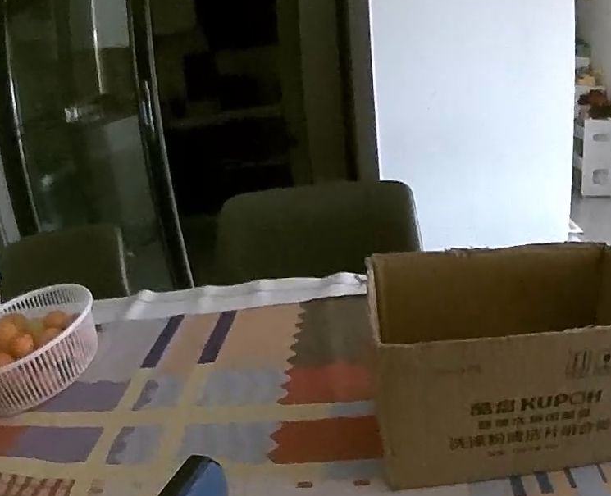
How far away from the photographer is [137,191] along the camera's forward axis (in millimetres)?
1801

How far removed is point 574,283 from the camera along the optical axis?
17.09 inches

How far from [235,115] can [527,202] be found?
40.78 inches

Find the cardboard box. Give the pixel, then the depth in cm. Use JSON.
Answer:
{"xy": [522, 366], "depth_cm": 31.5}

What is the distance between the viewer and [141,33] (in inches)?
61.61

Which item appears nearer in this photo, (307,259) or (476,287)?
(476,287)

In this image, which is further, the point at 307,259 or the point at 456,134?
the point at 456,134

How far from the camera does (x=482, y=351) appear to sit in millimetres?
314

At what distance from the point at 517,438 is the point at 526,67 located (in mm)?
1289

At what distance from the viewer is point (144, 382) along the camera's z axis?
607 millimetres

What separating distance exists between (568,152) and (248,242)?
105.3cm

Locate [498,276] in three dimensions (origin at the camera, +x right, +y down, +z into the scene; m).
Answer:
(0.178, 0.025, 0.444)

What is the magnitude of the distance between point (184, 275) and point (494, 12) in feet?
4.581

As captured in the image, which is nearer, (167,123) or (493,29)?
(493,29)

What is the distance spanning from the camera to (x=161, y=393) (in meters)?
0.580

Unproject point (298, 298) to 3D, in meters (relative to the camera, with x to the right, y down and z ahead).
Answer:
(-0.010, 0.074, 0.759)

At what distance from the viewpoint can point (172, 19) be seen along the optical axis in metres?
1.606

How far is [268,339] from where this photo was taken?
2.140ft
